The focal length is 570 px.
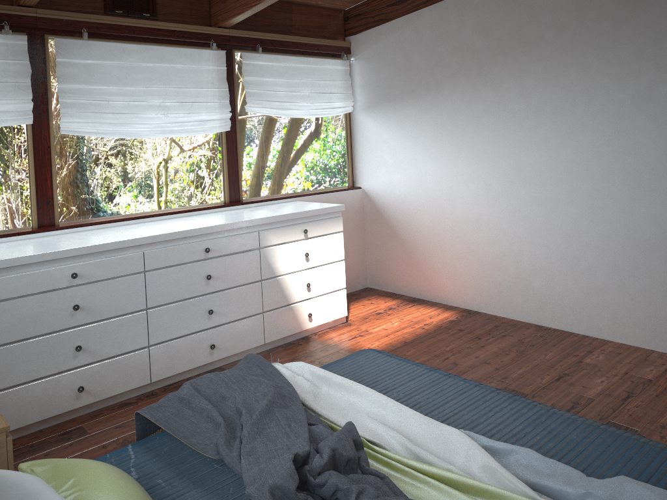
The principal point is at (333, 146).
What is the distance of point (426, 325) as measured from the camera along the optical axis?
4088mm

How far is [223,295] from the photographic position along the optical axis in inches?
138

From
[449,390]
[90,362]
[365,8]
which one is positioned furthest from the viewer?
[365,8]

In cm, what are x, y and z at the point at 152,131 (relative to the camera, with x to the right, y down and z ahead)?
(-123, -10, 388)

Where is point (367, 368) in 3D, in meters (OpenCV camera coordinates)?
(0.16, 1.03, 2.63)

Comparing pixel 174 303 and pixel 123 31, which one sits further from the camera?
pixel 123 31

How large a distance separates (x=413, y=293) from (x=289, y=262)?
4.70ft

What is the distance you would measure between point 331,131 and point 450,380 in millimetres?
2940

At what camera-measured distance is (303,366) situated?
2.41m

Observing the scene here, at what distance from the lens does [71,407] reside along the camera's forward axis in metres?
2.90

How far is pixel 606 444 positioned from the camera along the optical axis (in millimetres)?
1904

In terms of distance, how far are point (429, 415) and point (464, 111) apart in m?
2.61

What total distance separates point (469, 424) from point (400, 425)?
27cm

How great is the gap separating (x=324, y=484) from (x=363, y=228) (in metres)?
3.68

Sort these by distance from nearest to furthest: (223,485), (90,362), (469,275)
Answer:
1. (223,485)
2. (90,362)
3. (469,275)

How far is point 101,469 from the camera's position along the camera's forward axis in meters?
1.56

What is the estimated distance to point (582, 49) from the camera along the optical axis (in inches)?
144

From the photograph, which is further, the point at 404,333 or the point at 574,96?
the point at 404,333

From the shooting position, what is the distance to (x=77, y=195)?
143 inches

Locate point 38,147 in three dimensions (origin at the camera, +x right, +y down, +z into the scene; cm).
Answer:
(-180, 0, 348)

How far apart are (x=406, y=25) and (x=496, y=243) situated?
190cm

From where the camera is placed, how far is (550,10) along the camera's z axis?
3803 millimetres

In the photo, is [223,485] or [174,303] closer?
[223,485]
